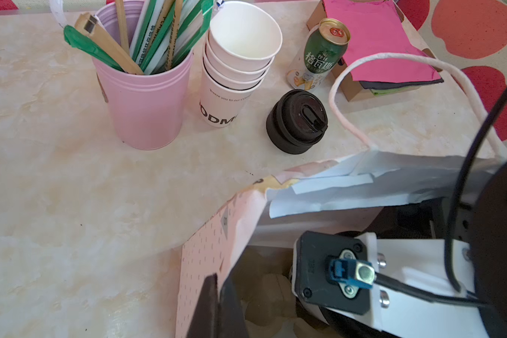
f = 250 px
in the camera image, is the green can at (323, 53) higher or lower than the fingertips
higher
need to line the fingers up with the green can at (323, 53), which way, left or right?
right
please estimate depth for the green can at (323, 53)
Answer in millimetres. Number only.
402
